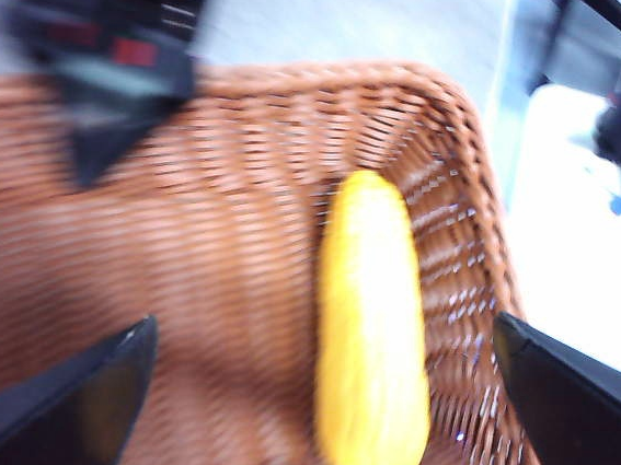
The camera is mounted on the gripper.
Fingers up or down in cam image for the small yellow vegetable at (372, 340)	down
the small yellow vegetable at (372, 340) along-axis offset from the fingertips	9.6 centimeters
